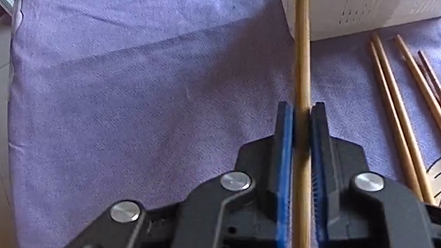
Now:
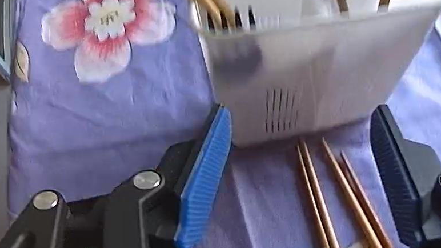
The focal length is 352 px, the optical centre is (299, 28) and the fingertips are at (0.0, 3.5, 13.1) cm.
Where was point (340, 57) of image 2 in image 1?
out of view
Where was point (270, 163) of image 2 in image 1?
[339, 62]
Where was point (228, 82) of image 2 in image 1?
out of view
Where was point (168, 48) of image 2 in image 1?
out of view
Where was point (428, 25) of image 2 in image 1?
out of view
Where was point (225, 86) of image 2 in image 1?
out of view
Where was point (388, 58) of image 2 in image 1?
out of view
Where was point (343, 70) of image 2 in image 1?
out of view
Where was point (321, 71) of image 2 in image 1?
out of view
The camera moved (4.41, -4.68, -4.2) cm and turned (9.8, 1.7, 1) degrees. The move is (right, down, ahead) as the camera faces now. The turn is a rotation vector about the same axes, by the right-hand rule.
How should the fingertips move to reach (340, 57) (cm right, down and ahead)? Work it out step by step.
Same point in image 1: out of view, so can't triangulate
Estimated depth ≈ 19.5 cm
Right of the camera = (x - centre x) × depth / focal length = (340 - 299) × 19.5 / 352 = 2.3 cm
Down from the camera = (y - centre y) × depth / focal length = (57 - 28) × 19.5 / 352 = 1.6 cm
Offset = (right, down, depth) - fingertips = (2.3, 1.6, 19.5) - (0.0, 3.5, 13.1) = (2.3, -1.9, 6.4) cm
Between the fingers? no
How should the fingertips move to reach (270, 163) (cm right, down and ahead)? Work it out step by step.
Same point in image 1: (339, 62)
Lens distortion: small
With the camera's turn undone = (339, 62) rotated by (-9.8, -1.7, -1) degrees = (331, 124)
Parallax in x = 331 - 270 = 61 px
Pixels from centre = 331 - 299 = 32 px
Depth = (focal length × move right - pixels from centre × move ahead) / parallax = (352 × 4.41 - 32 × (-4.2)) / 61 = (1552.32 - (-134.4)) / 61 = 1686.72 / 61 = 27.7 cm
Right of the camera ≈ -2.4 cm
Down from the camera ≈ 11.2 cm
Offset = (right, down, depth) - fingertips = (-2.4, 11.2, 27.7) - (0.0, 3.5, 13.1) = (-2.4, 7.7, 14.6) cm
Between the fingers? no
